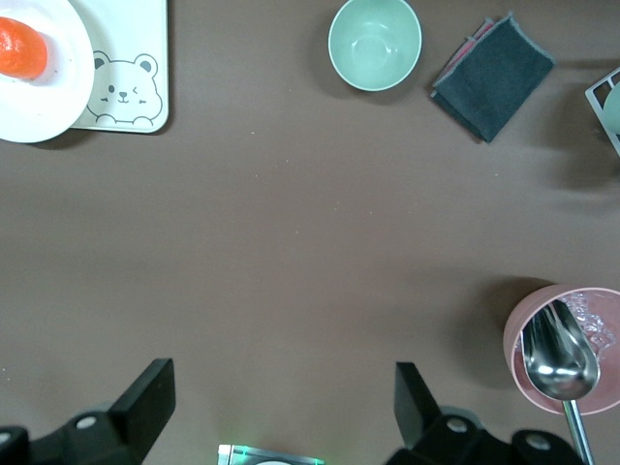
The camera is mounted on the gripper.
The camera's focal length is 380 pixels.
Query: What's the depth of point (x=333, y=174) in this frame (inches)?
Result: around 23 inches
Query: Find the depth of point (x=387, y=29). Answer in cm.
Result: around 52 centimetres
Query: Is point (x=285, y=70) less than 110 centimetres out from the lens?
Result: yes
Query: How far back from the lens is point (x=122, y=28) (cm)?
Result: around 54 centimetres
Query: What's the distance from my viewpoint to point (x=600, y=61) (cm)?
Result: around 53 centimetres
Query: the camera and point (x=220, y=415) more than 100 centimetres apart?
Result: no
